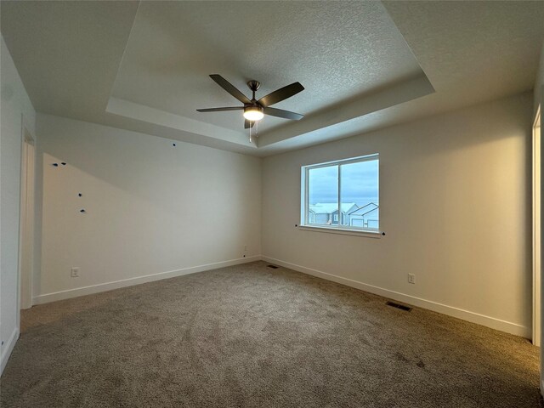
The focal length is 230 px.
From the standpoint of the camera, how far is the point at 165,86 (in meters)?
2.59

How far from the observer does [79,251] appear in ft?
10.3

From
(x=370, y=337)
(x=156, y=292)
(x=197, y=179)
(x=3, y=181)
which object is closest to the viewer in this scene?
(x=3, y=181)

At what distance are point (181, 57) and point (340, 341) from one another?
9.66 ft

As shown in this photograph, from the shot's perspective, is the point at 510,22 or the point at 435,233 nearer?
the point at 510,22

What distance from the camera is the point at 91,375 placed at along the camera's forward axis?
1.68 m

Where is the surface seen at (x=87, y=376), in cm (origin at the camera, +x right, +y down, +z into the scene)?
(-132, 123, 167)

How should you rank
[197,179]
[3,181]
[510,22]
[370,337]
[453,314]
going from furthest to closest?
[197,179], [453,314], [370,337], [3,181], [510,22]

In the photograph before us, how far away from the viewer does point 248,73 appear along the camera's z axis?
7.57ft

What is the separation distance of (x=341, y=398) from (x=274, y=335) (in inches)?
32.8

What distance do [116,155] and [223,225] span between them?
214 cm

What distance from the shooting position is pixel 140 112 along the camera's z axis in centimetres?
310

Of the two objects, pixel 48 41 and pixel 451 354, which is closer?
pixel 48 41

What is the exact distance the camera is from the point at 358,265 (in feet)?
11.6

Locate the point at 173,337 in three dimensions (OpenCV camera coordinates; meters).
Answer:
(-0.92, 1.24, 2.17)

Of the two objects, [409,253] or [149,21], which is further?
[409,253]

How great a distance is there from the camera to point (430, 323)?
8.14 ft

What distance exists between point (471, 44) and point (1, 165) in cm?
340

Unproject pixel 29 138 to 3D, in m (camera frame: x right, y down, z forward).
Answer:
(-2.74, -0.73, 2.62)

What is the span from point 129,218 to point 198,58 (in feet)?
8.57

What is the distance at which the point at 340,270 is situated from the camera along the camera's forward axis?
3773 millimetres

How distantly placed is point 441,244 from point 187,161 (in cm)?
399

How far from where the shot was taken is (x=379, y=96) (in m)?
2.67
